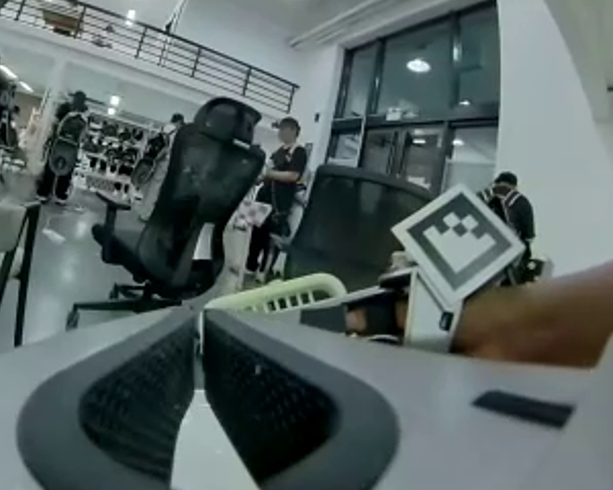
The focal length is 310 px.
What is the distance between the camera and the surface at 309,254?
1.26 metres

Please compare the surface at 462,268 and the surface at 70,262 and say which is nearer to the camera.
The surface at 462,268

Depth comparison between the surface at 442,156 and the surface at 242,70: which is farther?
The surface at 242,70

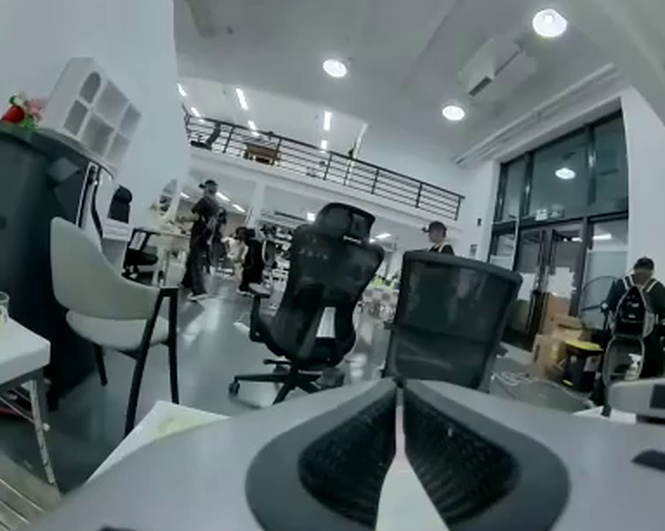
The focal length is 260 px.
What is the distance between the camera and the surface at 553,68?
3.10 metres

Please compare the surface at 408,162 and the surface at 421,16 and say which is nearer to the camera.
The surface at 421,16

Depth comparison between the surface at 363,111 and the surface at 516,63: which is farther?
The surface at 363,111

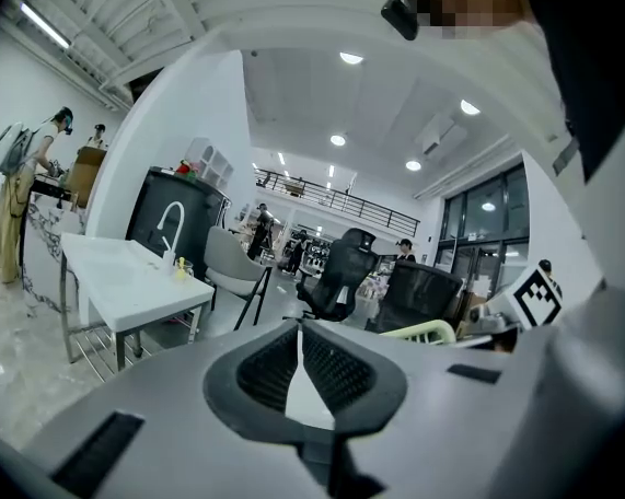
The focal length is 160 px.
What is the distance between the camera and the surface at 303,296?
1.56 metres

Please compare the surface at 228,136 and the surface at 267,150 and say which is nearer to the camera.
The surface at 228,136

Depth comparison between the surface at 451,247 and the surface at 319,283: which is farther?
The surface at 451,247

